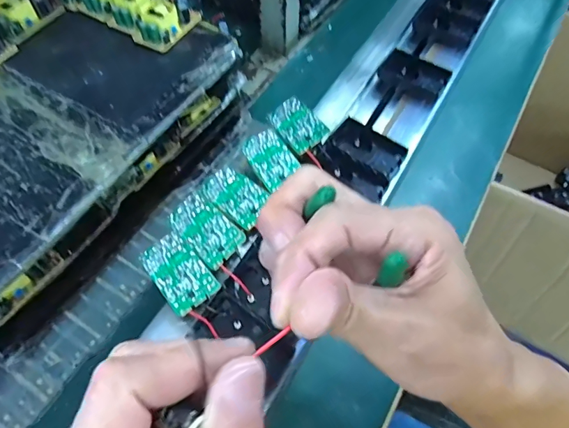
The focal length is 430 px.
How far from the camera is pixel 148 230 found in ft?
1.431

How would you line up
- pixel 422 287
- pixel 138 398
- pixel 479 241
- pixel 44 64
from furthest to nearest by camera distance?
pixel 479 241, pixel 44 64, pixel 422 287, pixel 138 398

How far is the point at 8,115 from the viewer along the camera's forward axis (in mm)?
358

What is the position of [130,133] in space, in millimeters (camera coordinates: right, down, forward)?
(-125, -65, 347)

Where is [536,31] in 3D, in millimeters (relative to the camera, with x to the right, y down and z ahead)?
(369, -268, 624)

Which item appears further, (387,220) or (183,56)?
(183,56)

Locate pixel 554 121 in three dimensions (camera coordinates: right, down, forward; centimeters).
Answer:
(56.0, -19.1, 88.6)

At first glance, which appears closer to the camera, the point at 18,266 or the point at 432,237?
the point at 432,237

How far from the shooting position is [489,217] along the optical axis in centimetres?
54.8

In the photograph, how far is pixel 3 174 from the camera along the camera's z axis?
326mm

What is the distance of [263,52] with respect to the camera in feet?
1.904

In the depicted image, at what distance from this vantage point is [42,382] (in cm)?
36.6

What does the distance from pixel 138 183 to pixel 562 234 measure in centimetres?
48.4

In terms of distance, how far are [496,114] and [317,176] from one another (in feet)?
1.425

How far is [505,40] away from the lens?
0.620 metres

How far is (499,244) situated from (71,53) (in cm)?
54.2

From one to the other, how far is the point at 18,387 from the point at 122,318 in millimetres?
97

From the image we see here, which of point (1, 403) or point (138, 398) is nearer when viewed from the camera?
point (138, 398)

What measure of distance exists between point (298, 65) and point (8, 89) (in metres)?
0.339

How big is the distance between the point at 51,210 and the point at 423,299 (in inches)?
10.47

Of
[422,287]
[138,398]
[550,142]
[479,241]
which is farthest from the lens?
[550,142]

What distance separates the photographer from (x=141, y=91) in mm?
370

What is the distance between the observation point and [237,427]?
14.0cm
